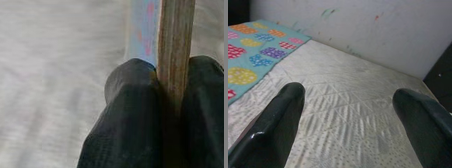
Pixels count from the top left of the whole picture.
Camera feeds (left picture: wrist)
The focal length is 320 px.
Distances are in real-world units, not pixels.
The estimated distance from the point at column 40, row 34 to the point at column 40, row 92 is 271 mm.
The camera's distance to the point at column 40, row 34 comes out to 935 mm.
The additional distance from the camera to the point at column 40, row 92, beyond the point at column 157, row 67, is 643 mm.
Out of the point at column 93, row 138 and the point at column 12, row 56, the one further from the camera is the point at column 12, row 56.
